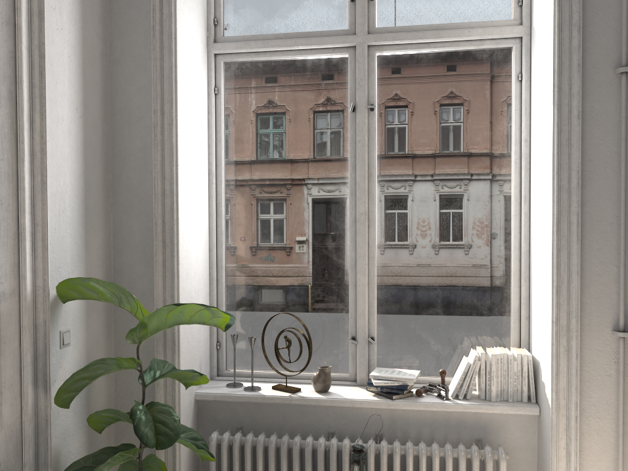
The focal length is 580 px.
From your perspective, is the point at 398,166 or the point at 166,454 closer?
the point at 166,454

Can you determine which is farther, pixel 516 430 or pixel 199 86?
pixel 199 86

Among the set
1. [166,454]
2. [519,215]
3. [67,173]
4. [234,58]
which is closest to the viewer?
[67,173]

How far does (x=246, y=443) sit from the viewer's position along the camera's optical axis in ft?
9.80

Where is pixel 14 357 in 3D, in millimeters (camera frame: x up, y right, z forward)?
(-477, -1170, 2252)

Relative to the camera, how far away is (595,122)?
2628mm

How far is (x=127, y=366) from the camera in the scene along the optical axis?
2.45 meters

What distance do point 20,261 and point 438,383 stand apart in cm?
208

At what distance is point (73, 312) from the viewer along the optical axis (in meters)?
2.63

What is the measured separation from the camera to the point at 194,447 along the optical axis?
100 inches

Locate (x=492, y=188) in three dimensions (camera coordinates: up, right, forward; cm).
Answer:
(26, 97, 319)

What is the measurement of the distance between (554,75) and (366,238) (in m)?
1.24

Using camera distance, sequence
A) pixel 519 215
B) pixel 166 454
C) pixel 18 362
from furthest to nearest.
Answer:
1. pixel 519 215
2. pixel 166 454
3. pixel 18 362

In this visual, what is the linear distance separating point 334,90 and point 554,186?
4.33ft

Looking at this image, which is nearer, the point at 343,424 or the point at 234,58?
the point at 343,424

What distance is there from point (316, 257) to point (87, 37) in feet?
5.33

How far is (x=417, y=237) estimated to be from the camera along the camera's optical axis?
3252 millimetres

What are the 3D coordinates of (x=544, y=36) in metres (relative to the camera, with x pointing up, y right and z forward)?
(0.96, 1.11, 2.83)

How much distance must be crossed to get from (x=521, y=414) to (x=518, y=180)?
1.21m

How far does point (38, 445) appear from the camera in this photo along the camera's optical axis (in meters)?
2.34

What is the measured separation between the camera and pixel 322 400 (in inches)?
119

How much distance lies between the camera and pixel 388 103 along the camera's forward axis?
129 inches

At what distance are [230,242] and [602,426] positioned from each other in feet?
6.95
